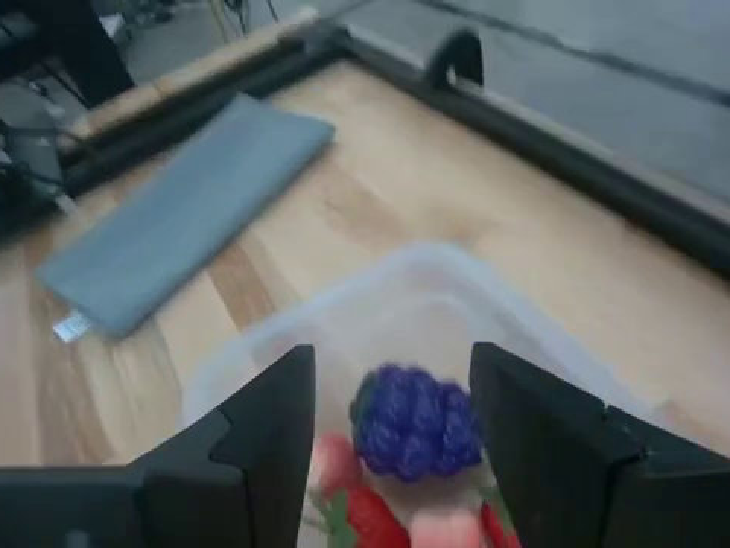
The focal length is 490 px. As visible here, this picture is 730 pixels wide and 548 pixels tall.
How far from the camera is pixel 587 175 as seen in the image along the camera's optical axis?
0.310 meters

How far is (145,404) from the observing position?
0.287m

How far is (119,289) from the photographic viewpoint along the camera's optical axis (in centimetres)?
33.7

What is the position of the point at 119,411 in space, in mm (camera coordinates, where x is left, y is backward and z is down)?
(146, -287, 82)

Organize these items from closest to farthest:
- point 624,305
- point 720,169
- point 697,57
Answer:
1. point 624,305
2. point 720,169
3. point 697,57

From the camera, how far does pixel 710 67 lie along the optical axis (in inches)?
71.59

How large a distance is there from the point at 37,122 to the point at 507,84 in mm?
1879

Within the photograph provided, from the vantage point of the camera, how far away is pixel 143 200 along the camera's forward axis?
0.399 metres

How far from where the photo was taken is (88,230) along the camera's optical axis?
39.0cm

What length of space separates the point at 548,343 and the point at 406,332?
0.074 meters

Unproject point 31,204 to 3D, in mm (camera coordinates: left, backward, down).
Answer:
(299, -430, -62)

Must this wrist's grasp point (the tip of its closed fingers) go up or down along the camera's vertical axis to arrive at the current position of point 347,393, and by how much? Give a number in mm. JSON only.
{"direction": "down", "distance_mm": 44}

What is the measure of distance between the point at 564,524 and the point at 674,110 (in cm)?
200.6

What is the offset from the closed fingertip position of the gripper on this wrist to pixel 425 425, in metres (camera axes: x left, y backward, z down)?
(-0.017, -0.090, 0.042)

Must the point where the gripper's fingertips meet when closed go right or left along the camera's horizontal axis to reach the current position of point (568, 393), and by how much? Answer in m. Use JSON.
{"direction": "right", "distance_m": 0.026}

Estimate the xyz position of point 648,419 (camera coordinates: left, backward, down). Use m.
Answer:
(-0.127, -0.224, 0.065)

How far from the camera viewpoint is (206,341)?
308 mm

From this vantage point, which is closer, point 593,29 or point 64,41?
point 64,41

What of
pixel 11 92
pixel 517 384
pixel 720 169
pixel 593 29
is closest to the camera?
pixel 517 384

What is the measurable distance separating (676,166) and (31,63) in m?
1.647

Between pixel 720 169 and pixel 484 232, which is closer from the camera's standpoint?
pixel 484 232

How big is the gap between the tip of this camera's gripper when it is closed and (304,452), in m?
0.030

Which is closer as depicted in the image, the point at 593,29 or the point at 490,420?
the point at 490,420

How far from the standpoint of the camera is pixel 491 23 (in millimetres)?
2429

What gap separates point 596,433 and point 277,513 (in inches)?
1.83

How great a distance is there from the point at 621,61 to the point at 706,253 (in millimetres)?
2058

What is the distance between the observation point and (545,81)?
1.993m
